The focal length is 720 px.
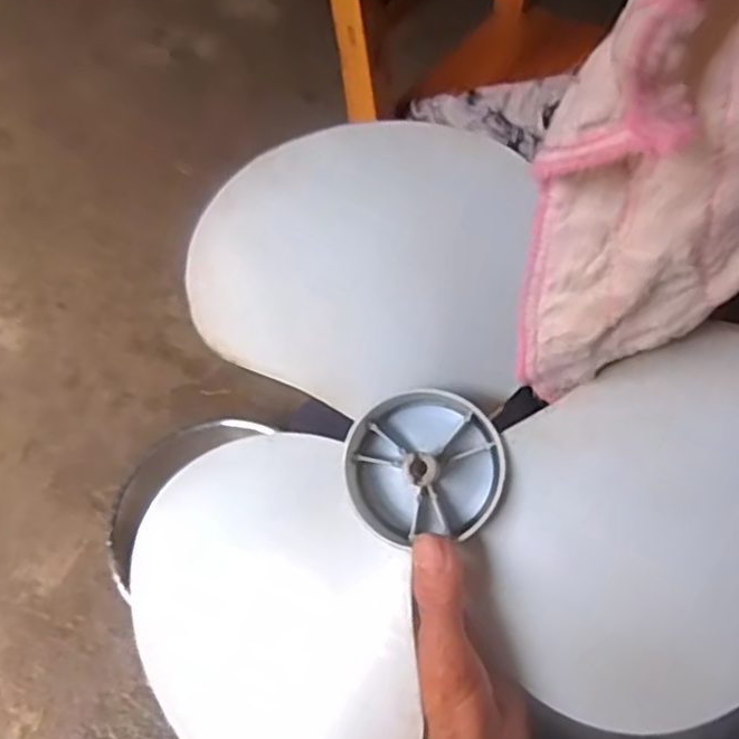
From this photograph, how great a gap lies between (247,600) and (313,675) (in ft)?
0.180

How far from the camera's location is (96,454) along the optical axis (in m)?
1.082

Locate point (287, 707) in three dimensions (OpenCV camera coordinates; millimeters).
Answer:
(-41, 170, 345)

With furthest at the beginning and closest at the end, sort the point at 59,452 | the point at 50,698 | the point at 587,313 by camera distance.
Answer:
the point at 59,452 → the point at 50,698 → the point at 587,313

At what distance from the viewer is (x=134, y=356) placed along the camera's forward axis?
45.50 inches

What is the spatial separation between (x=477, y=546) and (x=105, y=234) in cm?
115.0

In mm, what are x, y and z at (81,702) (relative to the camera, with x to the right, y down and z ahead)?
(-379, 437, 895)

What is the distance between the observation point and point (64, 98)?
1513 mm

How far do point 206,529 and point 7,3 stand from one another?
171.9cm

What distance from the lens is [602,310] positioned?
0.277 meters

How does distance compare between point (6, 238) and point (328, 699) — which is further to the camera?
point (6, 238)

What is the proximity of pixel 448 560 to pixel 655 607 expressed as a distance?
0.361 feet

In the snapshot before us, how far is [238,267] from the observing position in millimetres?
384

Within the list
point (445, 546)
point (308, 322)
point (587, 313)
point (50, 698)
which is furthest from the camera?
point (50, 698)

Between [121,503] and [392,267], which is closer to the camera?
[392,267]

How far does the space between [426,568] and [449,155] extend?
22.3 centimetres

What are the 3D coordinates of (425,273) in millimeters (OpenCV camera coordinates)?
(30, -51, 394)

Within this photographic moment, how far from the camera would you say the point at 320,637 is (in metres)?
0.355

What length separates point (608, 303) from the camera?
0.271 meters

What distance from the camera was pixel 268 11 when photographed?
157.4cm

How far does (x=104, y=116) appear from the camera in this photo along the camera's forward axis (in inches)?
57.87

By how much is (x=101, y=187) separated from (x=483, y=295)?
3.864 feet

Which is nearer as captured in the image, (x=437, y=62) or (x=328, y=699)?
(x=328, y=699)
